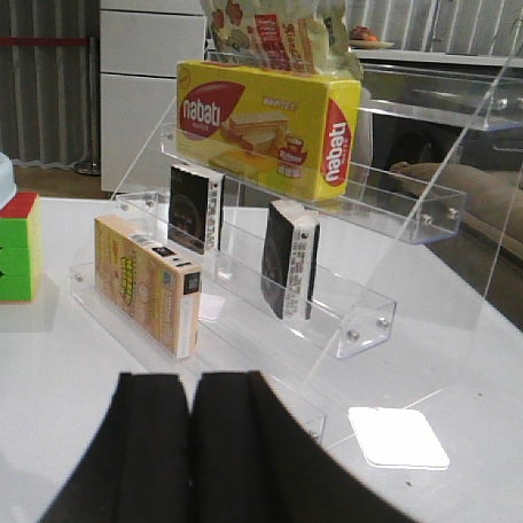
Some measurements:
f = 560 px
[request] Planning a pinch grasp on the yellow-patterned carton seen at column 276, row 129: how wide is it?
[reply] 9.1 centimeters or so.
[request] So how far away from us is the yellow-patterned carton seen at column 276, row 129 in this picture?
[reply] Close to 45.7 centimeters.
